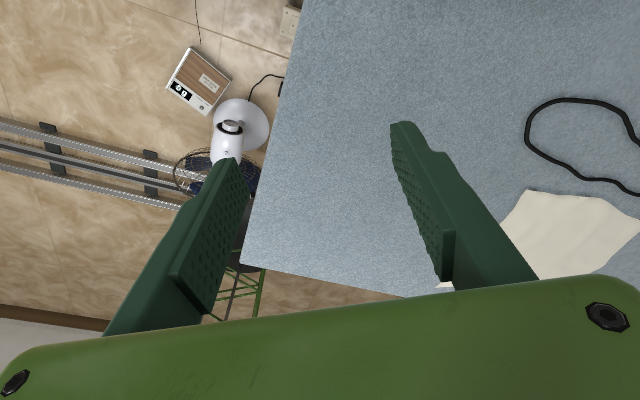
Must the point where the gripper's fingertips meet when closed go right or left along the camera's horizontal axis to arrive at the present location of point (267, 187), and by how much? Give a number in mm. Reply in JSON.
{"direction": "left", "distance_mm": 79}

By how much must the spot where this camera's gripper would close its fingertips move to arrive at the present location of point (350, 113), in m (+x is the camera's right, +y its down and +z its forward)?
(0.042, -0.091, 0.233)

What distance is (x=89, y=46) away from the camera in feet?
3.477

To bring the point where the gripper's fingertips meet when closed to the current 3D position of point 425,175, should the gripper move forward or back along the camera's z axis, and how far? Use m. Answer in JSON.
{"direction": "back", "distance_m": 0.051}

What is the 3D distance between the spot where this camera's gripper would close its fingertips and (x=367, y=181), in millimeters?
308

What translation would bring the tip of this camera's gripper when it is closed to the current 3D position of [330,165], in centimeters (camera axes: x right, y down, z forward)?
(1.8, -2.8, 28.1)

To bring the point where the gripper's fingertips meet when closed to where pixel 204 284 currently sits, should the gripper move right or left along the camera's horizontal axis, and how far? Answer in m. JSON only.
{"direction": "left", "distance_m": 0.035}

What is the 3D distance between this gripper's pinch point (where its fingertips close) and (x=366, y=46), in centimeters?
24.7

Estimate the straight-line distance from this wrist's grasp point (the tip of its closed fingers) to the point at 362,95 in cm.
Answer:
25.1

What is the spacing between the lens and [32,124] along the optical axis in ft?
4.067

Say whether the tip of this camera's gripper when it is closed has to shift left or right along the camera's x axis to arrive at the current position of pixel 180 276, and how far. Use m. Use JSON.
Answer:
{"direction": "left", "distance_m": 0.038}

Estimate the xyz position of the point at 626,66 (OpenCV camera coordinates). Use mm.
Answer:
(366, -159, 345)

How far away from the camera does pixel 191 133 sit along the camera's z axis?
49.94 inches

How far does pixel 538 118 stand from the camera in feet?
1.258

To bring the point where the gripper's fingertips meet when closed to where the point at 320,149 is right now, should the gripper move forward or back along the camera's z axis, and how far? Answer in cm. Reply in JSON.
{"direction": "forward", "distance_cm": 26.5}

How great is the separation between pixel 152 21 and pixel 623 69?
4.112 ft

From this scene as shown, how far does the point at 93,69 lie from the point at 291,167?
116.2 centimetres

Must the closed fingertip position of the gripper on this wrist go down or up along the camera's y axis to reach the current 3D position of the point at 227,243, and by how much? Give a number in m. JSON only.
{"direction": "down", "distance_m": 0.040}

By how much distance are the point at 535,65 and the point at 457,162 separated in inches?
5.62

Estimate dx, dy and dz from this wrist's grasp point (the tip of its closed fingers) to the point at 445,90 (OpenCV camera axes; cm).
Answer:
(15.9, -11.4, 21.6)
